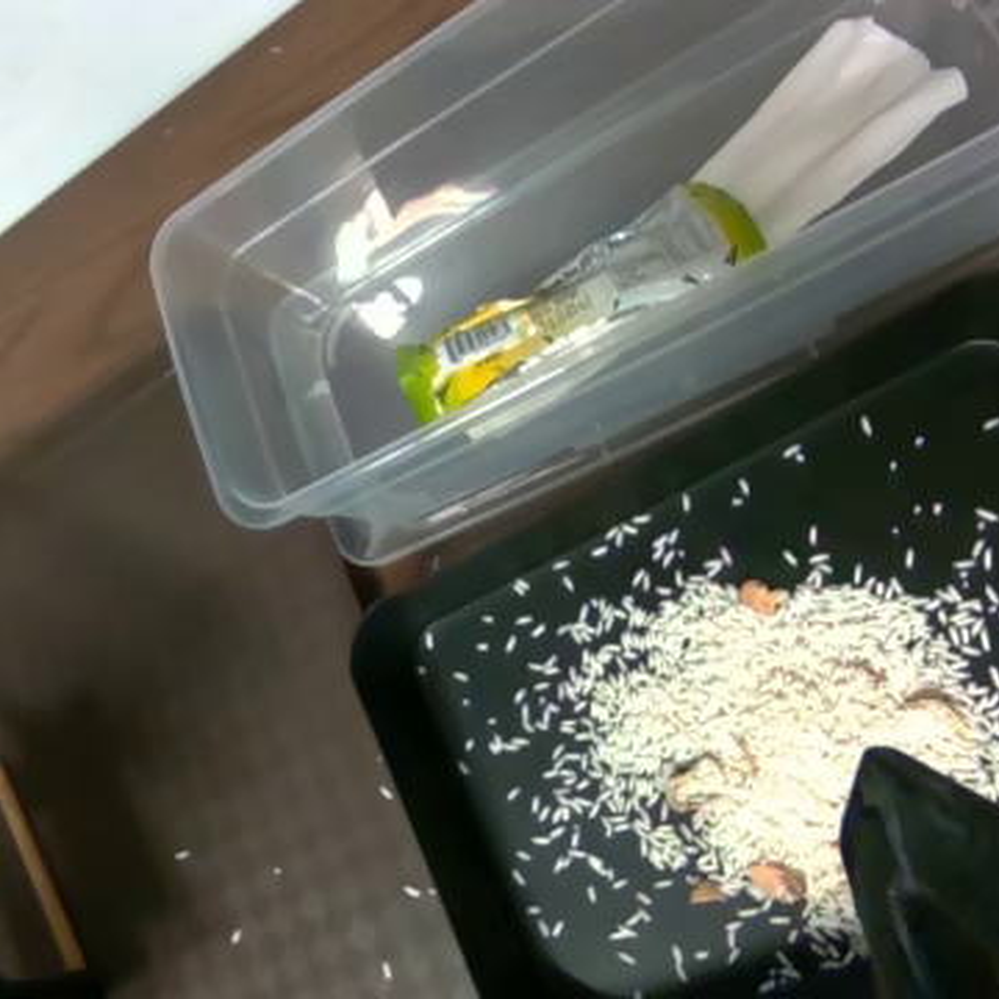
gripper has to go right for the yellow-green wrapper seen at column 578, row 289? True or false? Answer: true
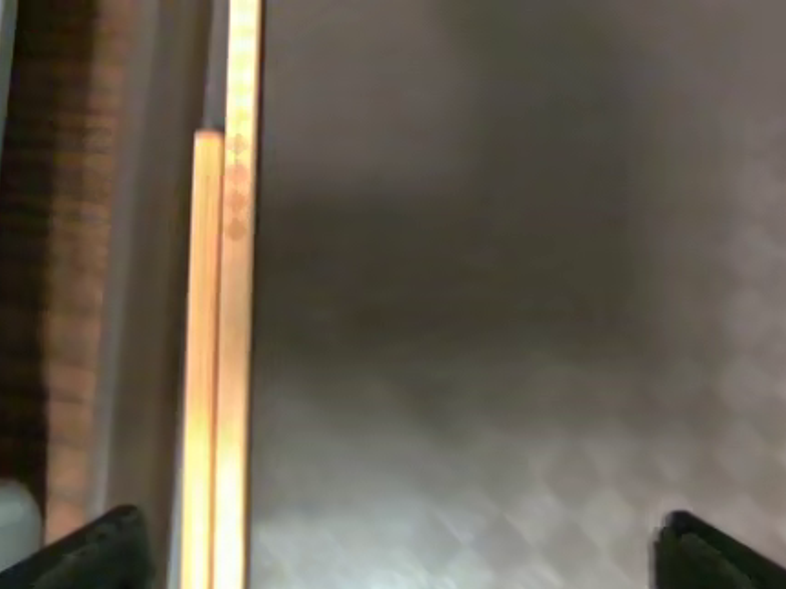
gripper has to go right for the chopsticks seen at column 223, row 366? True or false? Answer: false
